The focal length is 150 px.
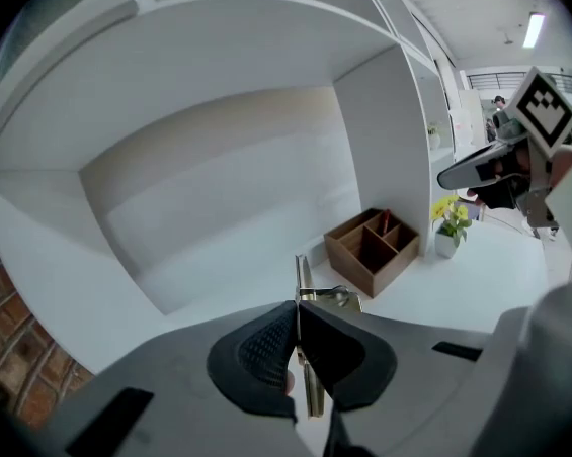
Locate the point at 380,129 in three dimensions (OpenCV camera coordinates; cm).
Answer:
(22.3, -23.6, 29.0)

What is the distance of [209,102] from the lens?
1.009 ft

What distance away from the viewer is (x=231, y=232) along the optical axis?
43.4cm

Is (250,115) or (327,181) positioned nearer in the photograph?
(250,115)

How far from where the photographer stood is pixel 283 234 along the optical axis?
50.9 centimetres

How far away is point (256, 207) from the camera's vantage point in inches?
17.61

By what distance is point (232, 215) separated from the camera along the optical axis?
0.424 metres

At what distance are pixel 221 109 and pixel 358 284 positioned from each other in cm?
55.7

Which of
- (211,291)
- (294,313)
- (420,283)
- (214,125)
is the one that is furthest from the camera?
(211,291)

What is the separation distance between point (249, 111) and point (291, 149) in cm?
16.3

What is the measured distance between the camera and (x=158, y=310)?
1.032ft

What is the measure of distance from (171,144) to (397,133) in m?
0.535

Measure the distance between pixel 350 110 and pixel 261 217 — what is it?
0.398 metres

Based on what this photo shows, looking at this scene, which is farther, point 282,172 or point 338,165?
point 338,165

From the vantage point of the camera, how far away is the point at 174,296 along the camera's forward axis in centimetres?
40.3

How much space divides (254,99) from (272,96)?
5.8cm

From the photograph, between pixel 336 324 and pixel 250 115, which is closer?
pixel 336 324

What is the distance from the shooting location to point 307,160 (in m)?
0.471

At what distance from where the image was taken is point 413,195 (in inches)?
11.50

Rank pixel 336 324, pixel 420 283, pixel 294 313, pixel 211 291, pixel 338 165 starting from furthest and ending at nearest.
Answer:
pixel 338 165 > pixel 211 291 > pixel 420 283 > pixel 294 313 > pixel 336 324

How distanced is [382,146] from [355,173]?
0.124 m

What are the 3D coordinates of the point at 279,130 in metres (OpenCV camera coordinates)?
(-0.020, -0.290, 0.408)

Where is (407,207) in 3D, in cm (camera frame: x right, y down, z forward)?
(30.3, -5.2, 31.9)
